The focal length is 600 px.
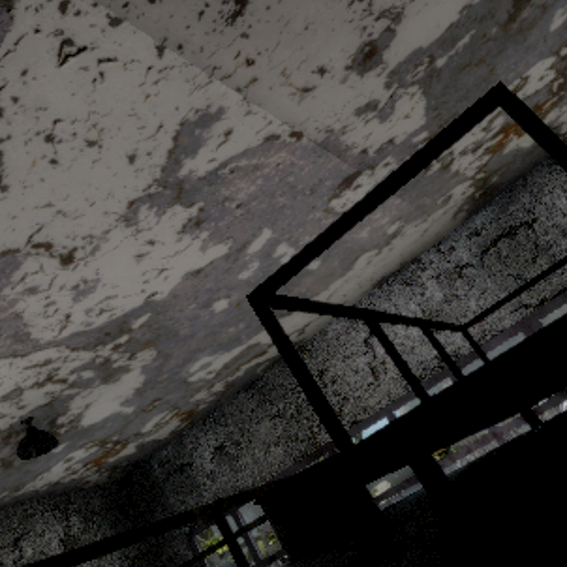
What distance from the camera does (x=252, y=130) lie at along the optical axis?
5365mm

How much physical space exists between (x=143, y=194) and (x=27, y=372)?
303 centimetres

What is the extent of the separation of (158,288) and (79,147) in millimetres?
2711

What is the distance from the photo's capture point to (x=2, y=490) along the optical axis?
32.5 ft

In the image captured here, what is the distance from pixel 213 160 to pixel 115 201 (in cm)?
96

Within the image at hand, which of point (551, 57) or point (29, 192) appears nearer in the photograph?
point (29, 192)

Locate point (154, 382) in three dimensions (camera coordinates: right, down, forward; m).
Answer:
(-2.08, 1.58, 9.34)

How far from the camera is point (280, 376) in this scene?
12.0 meters

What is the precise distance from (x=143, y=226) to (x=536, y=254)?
22.6 feet

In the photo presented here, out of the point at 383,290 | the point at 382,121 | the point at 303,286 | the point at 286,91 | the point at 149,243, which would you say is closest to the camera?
the point at 286,91

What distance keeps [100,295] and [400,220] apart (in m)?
4.72

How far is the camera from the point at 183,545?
499 inches

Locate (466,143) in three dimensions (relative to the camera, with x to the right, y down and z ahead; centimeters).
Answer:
(222, -175, 808)

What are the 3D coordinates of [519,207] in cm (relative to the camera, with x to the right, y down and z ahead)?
(364, -119, 1035)

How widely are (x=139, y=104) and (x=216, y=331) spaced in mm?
5025

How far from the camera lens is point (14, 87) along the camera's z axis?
11.8ft

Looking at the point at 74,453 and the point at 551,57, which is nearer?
the point at 551,57

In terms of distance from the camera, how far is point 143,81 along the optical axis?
13.7 ft

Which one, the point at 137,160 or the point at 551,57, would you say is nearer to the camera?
the point at 137,160

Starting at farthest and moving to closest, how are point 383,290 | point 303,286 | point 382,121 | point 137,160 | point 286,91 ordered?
1. point 383,290
2. point 303,286
3. point 382,121
4. point 286,91
5. point 137,160

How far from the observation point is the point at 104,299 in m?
6.36

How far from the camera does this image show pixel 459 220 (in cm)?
1050

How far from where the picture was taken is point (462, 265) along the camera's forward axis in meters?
10.6
